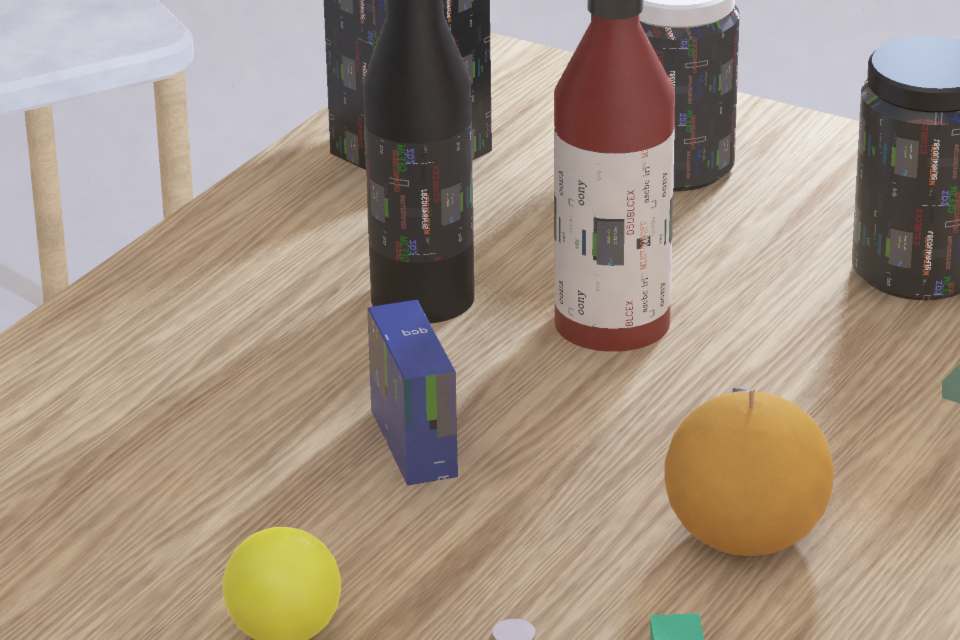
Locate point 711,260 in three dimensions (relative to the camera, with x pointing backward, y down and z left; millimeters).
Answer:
(-1770, -35, -136)

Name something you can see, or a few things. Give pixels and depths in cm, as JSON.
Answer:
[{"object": "bottle", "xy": [613, 186], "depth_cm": 162.9}]

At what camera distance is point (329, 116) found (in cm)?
188.1

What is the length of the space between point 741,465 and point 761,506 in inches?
0.88

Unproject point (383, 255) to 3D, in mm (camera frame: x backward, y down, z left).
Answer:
(-1698, -36, 54)

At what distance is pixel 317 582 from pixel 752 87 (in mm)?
2211

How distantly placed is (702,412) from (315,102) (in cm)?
209.4

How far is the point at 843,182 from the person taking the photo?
6.079ft

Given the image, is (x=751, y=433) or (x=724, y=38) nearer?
(x=751, y=433)

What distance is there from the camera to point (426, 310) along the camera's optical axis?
1.707 m

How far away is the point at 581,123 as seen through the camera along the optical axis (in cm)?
161.6

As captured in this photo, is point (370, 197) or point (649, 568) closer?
point (649, 568)

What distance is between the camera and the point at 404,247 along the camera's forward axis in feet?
5.536

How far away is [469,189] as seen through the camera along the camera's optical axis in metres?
1.690

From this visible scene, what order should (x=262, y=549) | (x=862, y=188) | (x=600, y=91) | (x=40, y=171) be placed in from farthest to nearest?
(x=40, y=171) > (x=862, y=188) > (x=600, y=91) > (x=262, y=549)

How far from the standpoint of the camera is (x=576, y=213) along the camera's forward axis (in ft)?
5.401

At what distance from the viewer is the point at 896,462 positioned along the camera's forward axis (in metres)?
1.580

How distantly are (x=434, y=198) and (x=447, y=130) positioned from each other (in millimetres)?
41
